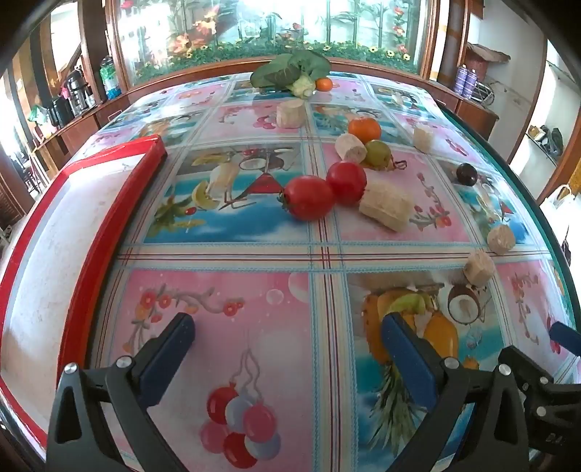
Input: Given the point at [365, 403] and the point at [434, 112], return the one farther from the camera.
Output: the point at [434, 112]
Input: Based on this photo, what's the distance between the point at [114, 330] and the point at [212, 421]?
Output: 0.083 metres
Input: Is the point at [175, 210] at a shallower depth than the point at [114, 330]? Answer yes or no.
Output: no
Input: Which of these two is further from the camera: the point at [323, 376], the point at [165, 188]?
Output: the point at [165, 188]
Input: Compute the norm of the vector from the point at [175, 210] to the point at [365, 403].
Output: 0.182 metres
Input: The point at [434, 112] and the point at [323, 376]: distance?
Output: 0.531 metres
